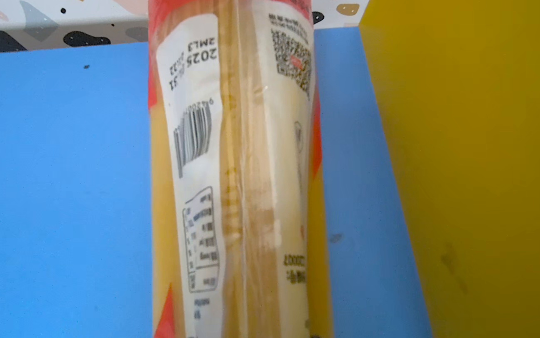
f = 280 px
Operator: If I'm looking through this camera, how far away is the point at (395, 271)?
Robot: 118 mm
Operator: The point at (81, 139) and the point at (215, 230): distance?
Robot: 86 mm
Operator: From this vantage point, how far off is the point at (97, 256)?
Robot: 111 mm
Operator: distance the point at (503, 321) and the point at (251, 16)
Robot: 131 mm
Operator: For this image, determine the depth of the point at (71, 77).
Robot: 135 mm
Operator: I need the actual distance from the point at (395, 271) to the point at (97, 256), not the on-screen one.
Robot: 126 mm
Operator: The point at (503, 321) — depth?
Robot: 85 mm
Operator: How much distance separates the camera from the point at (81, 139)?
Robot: 126 mm
